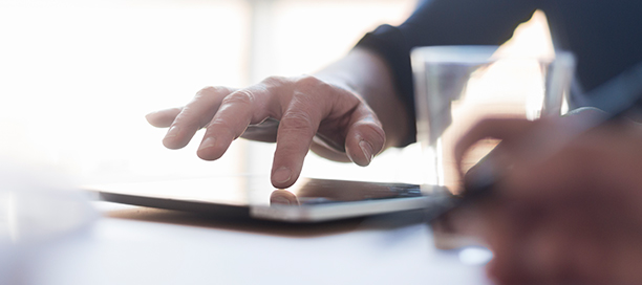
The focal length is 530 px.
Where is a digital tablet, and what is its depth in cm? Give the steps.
Pixel: (279, 200)
Edge pixels: (84, 188), (449, 200)
Apparent span = sqrt((449 - 84)^2 + (200 - 188)^2) = 365 px
Real span: about 24.0 cm
Distance = focal length * real span / apparent span = 530 * 24.0 / 365 = 34.8 cm
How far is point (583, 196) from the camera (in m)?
0.238
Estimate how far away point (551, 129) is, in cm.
26.0
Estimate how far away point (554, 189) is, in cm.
24.4
